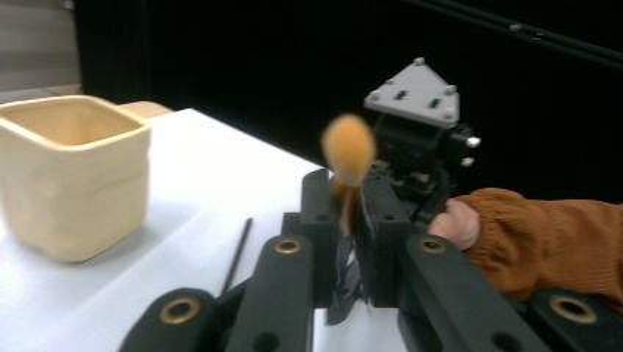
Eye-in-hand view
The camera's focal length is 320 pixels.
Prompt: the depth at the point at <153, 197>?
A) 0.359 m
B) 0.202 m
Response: A)

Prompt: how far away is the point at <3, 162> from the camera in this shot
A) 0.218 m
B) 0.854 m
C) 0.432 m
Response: A)

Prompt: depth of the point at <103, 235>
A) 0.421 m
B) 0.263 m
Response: B)

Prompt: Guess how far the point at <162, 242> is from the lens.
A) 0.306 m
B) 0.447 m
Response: A)

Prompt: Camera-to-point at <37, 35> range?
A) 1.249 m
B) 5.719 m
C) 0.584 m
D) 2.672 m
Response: A)

